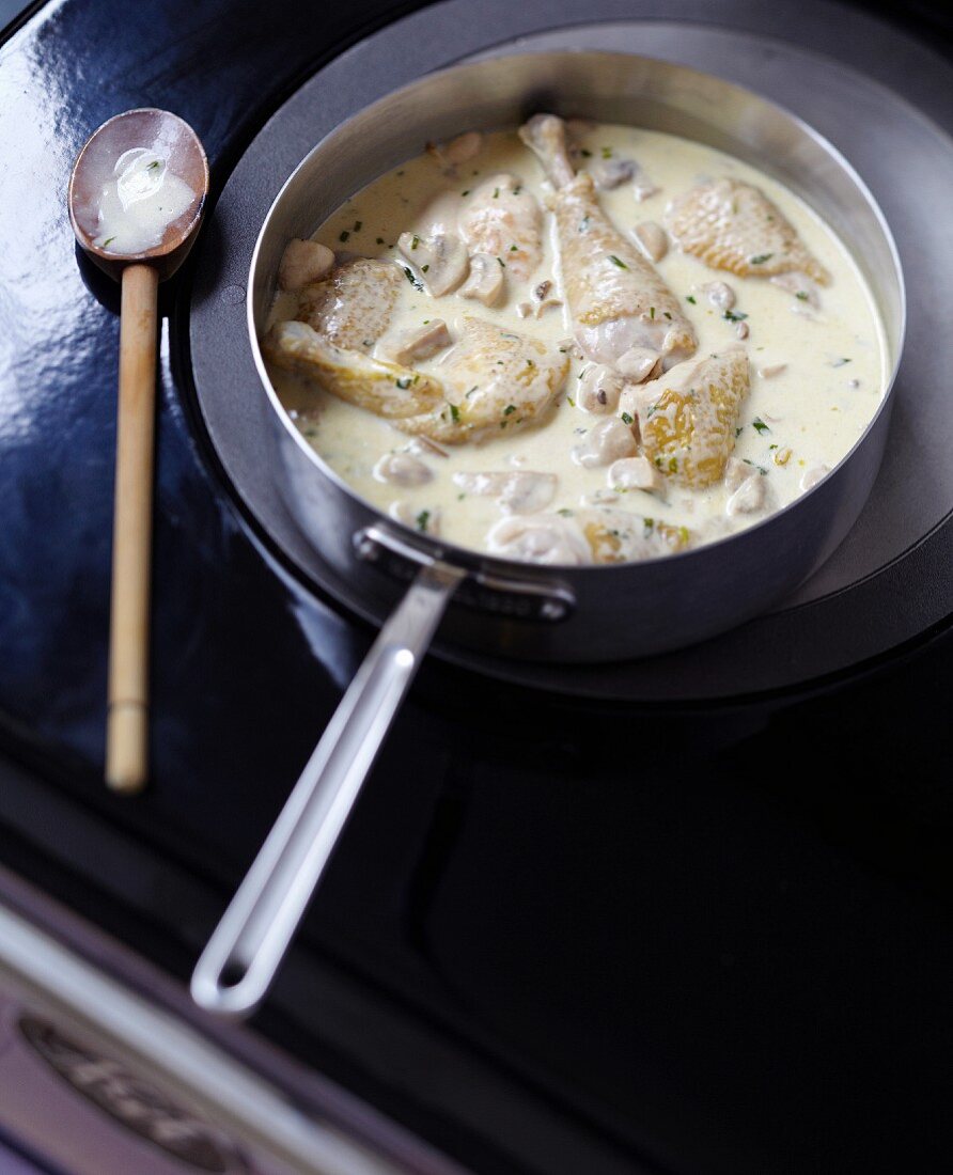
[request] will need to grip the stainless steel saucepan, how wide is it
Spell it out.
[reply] Twenty-two centimetres.
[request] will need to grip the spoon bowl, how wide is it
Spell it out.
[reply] Six centimetres.
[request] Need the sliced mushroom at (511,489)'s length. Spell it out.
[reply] Four centimetres.
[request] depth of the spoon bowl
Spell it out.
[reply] Eighty centimetres.
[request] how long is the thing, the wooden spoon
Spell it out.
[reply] Twenty-seven centimetres.
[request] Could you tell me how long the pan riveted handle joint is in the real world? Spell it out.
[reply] Eight centimetres.
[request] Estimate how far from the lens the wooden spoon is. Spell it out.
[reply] Seventy-five centimetres.
